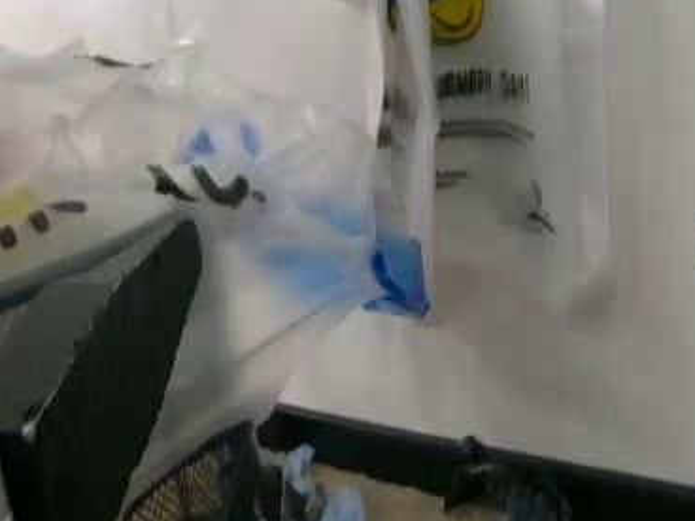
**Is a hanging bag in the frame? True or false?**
True

